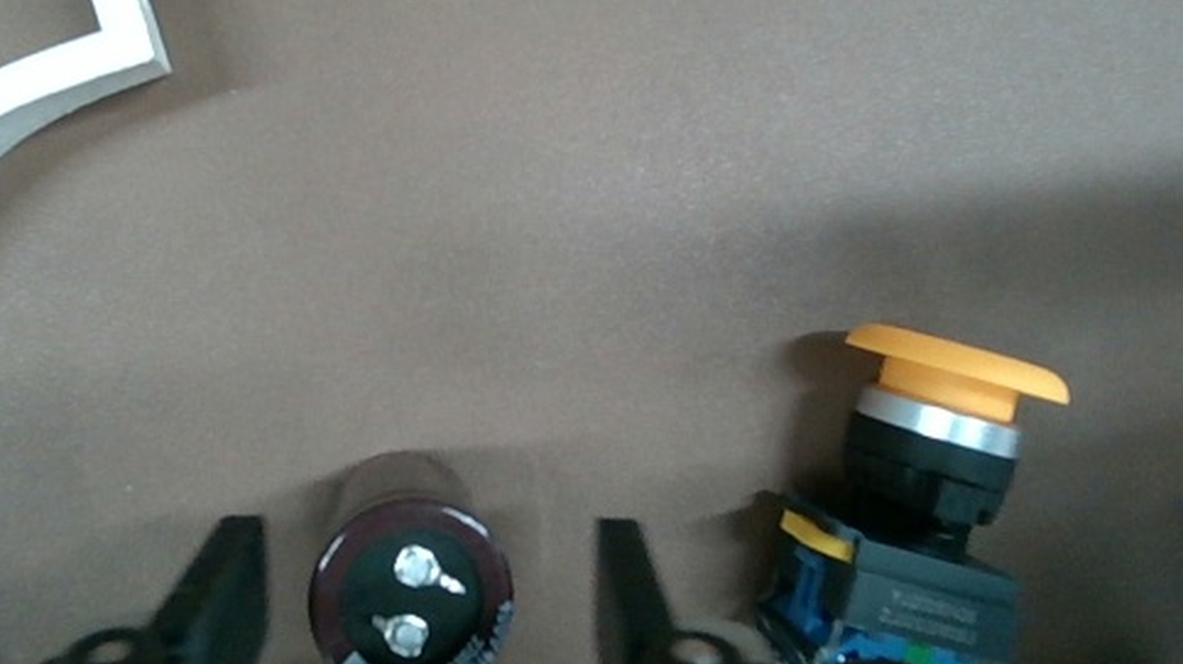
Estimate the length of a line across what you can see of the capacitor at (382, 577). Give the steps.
Real size ≈ 2.8 cm
Edges: (312, 577), (510, 577)
Size in pixels = 510 - 312 = 198 px
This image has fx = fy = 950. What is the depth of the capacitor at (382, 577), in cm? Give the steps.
Distance from the camera = focal length × real size / size in pixels = 950 × 2.8 / 198 = 13.4 cm
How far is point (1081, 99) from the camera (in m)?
0.205
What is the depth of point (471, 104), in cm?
18.9
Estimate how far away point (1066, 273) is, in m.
0.202
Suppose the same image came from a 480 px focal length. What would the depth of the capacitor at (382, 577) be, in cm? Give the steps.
Distance from the camera = focal length × real size / size in pixels = 480 × 2.8 / 198 = 6.8 cm
